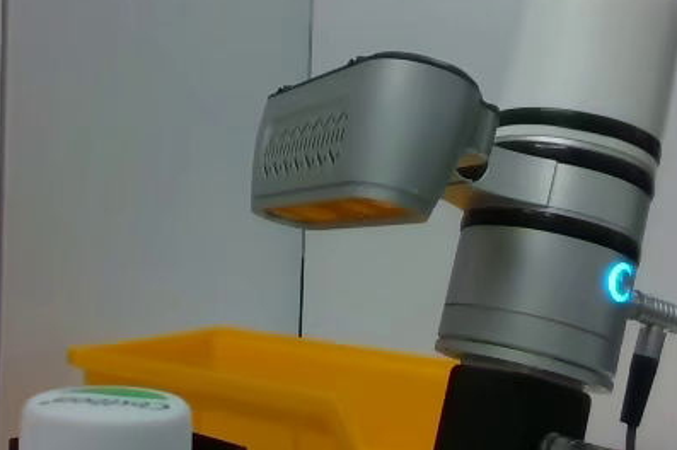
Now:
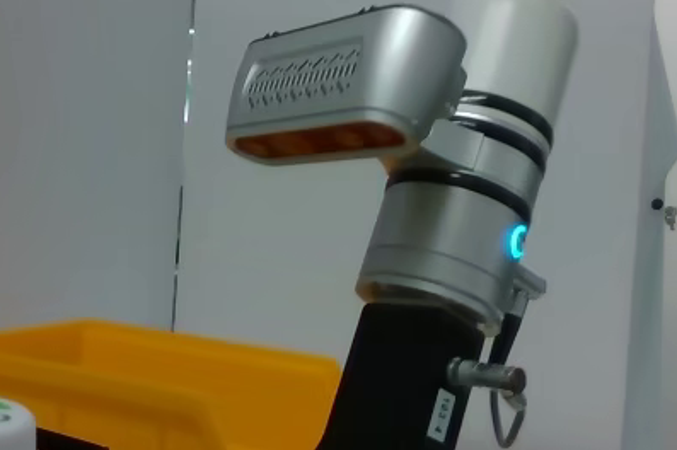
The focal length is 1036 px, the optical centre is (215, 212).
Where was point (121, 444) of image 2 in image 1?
[257, 443]
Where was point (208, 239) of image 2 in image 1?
[333, 246]
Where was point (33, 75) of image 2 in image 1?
[160, 93]
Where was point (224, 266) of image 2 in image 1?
[349, 272]
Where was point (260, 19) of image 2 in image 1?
[379, 27]
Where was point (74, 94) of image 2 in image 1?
[199, 109]
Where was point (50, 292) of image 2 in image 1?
[181, 300]
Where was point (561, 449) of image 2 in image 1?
out of view
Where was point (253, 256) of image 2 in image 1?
[378, 262]
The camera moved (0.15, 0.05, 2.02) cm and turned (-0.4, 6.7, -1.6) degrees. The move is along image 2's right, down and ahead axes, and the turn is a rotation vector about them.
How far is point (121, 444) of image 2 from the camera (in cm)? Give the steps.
Match in image 1: (257, 443)
Lens distortion: small
With the camera's turn undone = (257, 443) rotated by (0.4, -6.7, 1.6) degrees = (129, 435)
Parallax in y = 435 - 444 = -9 px, too small to triangulate
Depth ~ 50.2 cm
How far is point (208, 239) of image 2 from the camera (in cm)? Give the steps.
Match in image 1: (333, 246)
Lens distortion: small
With the camera's turn undone = (333, 246) rotated by (0.4, -6.7, 1.6) degrees = (210, 240)
Parallax in x = 210 - 208 = 2 px, too small to triangulate
Depth ~ 98.1 cm
